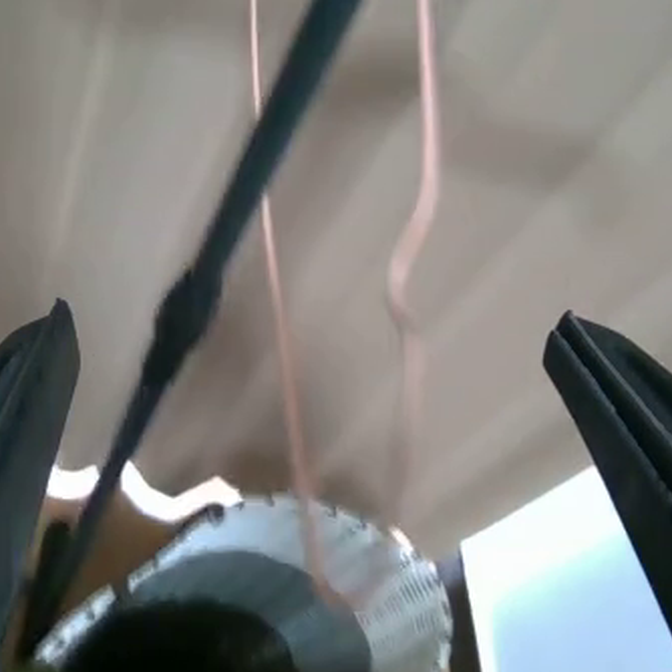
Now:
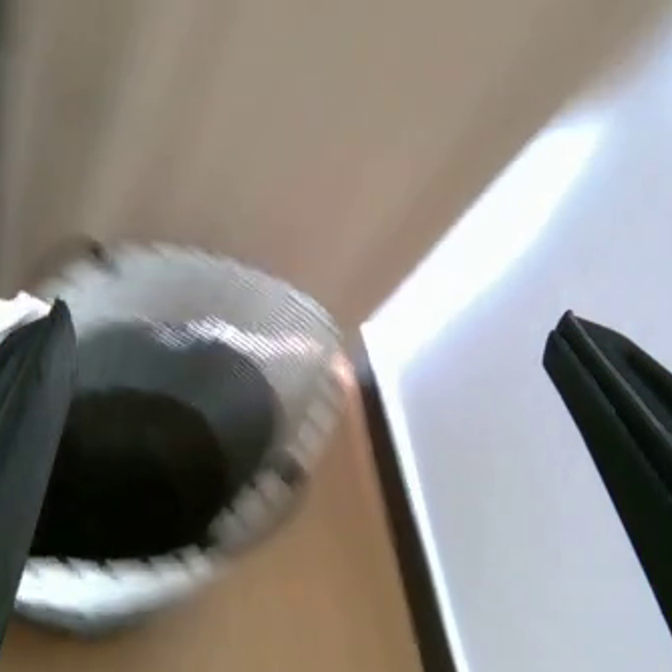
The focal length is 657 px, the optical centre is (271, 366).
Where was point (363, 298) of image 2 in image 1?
[463, 511]
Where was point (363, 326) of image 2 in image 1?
[458, 539]
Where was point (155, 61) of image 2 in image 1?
[301, 293]
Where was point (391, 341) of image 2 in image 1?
[489, 566]
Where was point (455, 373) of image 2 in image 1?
[561, 629]
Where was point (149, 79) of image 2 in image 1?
[291, 306]
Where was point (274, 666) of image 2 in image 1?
out of view
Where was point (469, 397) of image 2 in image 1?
[576, 662]
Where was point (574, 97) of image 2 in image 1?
out of view
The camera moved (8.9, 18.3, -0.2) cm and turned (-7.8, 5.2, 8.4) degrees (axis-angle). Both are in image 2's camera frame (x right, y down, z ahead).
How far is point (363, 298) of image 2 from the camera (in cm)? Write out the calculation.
Match in image 1: (463, 511)
Lens distortion: small
Corrected for the turn = (463, 511) rotated by (7.8, -5.2, -8.4) degrees = (409, 393)
Disparity in y = 393 - 298 = 95 px
Pixels from centre = 393 - 366 = 27 px
Depth = (focal length * move down - pixels from centre * move ahead) / disparity = (657 * 18.3 - 27 * (-0.2)) / 95 = (12023.1 - (-5.4)) / 95 = 12028.5 / 95 = 126.6 cm
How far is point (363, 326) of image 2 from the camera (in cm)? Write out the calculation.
Match in image 1: (458, 539)
Lens distortion: small
Corrected for the turn = (458, 539) rotated by (7.8, -5.2, -8.4) degrees = (407, 420)
Disparity in y = 420 - 326 = 94 px
Pixels from centre = 420 - 366 = 54 px
Depth = (focal length * move down - pixels from centre * move ahead) / disparity = (657 * 18.3 - 54 * (-0.2)) / 94 = (12023.1 - (-10.8)) / 94 = 12033.9 / 94 = 128.0 cm
